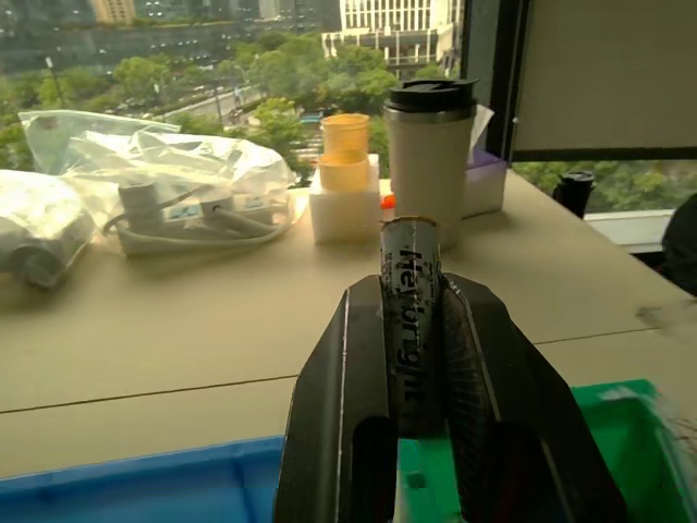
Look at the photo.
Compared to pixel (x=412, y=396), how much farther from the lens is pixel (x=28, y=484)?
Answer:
about 11 cm
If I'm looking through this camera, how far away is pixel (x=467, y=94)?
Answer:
about 40 cm
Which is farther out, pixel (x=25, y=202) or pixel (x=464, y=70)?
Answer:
pixel (x=464, y=70)
